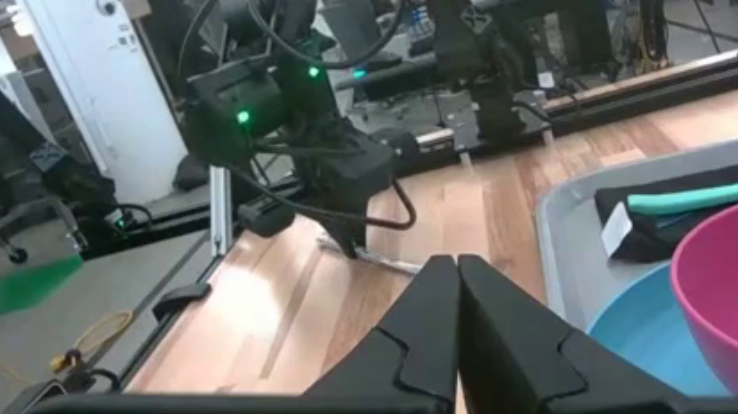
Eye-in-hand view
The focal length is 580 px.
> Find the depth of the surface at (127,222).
roughly 908 millimetres
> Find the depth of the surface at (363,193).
roughly 504 millimetres
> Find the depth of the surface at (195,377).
roughly 487 millimetres
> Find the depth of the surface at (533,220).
roughly 551 millimetres
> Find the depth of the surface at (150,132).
roughly 4166 millimetres
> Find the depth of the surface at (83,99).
roughly 3902 millimetres
